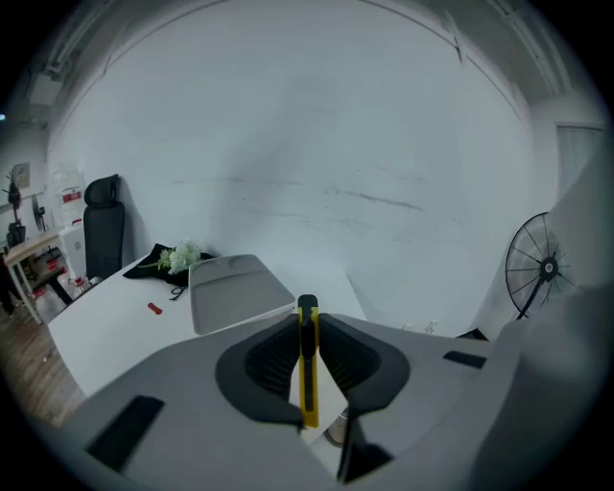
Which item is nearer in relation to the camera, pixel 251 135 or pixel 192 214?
pixel 251 135

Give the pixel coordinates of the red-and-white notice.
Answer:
(71, 197)

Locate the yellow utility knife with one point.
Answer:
(307, 384)

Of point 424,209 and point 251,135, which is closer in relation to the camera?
point 251,135

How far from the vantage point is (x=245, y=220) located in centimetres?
49.8

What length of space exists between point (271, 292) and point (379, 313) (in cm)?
64.8

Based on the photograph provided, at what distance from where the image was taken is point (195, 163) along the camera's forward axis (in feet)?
1.364

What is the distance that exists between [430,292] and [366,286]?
0.444 meters

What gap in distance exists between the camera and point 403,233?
0.528 meters

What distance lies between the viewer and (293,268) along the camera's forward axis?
571 millimetres

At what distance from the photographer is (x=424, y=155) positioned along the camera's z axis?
41.8cm

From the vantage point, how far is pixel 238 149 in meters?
0.411

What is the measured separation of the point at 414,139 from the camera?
0.397 meters

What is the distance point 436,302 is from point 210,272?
114.0cm

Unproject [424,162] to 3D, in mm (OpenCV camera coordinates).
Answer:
(455, -324, 427)

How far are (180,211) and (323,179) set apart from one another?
0.580 meters

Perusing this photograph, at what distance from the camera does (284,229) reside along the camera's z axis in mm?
514

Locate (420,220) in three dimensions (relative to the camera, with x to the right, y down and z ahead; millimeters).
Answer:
(470, -106, 509)
